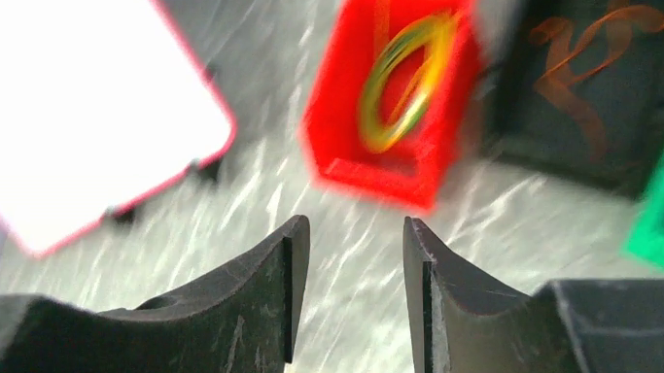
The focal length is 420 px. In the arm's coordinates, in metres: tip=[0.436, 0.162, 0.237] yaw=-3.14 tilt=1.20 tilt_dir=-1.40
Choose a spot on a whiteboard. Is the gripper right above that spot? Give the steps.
Whiteboard: at (90, 112)
Where the gripper would land: (477, 269)
Gap right in the picture ≈ -0.394 m
Gap up in the picture ≈ 0.174 m
Picture right, in the arm's axes = (cos(yaw), sin(yaw)) = (cos(-3.14), sin(-3.14)) = (-1.000, -0.002)
Picture up, in the arm's axes = (-sin(yaw), cos(yaw)) = (0.002, -1.000)
Move = gap right * picture right + gap up * picture up = -0.394 * (-1.000, -0.002) + 0.174 * (0.002, -1.000) = (0.394, -0.173) m
New position = tip + move = (0.436, 0.162) + (0.394, -0.173) = (0.830, -0.011) m
Length of the move = sqrt(0.394^2 + (-0.173)^2) = 0.430 m
Lined up (within 0.02 m)? 0.430 >= 0.02, so no
